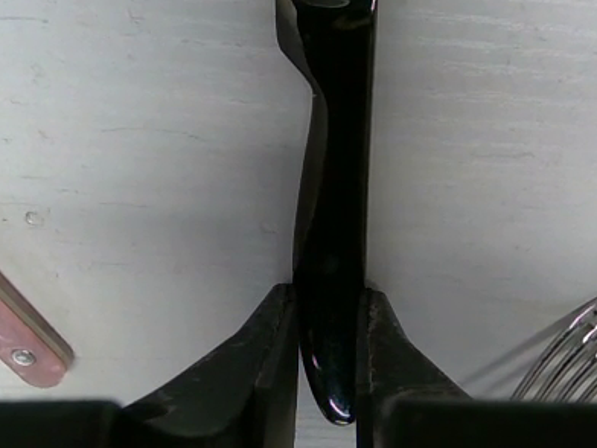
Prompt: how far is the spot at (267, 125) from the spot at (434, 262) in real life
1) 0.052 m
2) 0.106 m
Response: 1

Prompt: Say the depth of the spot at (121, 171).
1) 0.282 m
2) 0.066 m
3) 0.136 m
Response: 3

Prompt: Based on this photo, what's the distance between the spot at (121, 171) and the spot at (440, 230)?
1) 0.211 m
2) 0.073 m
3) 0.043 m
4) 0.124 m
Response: 2

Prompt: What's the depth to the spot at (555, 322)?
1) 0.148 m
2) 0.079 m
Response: 1

